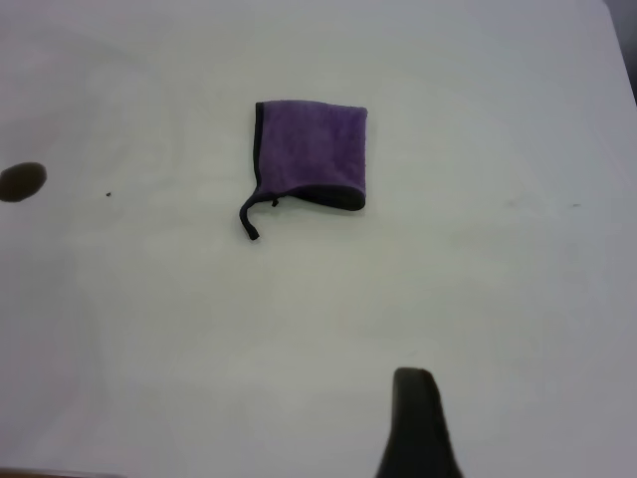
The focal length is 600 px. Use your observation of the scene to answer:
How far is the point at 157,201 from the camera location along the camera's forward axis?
1.848 feet

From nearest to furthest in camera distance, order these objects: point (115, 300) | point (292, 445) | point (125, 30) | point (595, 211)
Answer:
point (292, 445) → point (115, 300) → point (595, 211) → point (125, 30)

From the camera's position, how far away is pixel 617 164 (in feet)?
1.942

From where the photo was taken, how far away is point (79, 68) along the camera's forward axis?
25.41 inches

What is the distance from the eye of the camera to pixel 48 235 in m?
0.543

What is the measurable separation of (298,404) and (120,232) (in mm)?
223

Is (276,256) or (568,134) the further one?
(568,134)

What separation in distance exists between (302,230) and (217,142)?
13.2 cm

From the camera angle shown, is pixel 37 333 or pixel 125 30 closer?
pixel 37 333

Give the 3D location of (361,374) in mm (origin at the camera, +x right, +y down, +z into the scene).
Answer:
(39, 104, 482)

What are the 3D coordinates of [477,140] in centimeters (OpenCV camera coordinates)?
(16.3, -10.3, 60.6)

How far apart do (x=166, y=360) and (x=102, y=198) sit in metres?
0.175

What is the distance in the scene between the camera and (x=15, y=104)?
619mm

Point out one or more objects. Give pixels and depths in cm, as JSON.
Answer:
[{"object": "rag", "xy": [314, 153], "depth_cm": 57.9}]

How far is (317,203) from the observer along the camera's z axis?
1.853 ft

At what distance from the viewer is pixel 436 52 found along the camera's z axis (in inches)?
26.26

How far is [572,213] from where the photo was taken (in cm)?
56.3

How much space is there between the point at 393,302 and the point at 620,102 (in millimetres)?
339
